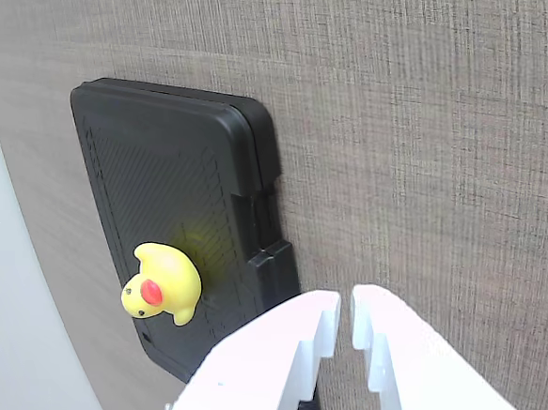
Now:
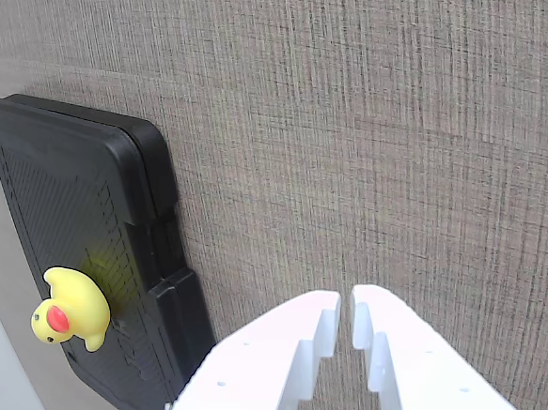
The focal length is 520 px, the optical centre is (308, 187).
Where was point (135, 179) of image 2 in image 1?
[243, 152]
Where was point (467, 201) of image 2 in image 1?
out of view
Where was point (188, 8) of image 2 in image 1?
out of view
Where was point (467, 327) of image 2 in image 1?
out of view
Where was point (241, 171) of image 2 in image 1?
[348, 144]
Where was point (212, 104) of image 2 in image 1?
[324, 82]
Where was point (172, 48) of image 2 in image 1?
[284, 30]
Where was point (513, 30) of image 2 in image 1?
out of view
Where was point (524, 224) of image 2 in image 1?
out of view
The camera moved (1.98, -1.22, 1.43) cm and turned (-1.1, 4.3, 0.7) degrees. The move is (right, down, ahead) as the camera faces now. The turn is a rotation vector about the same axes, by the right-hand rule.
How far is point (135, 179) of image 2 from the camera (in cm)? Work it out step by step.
Same point in image 1: (243, 152)
Lens distortion: too large to triangulate
Estimated depth ≈ 15.5 cm
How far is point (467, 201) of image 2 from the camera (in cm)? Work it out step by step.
Same point in image 1: out of view, so can't triangulate
Estimated depth ≈ 11.1 cm
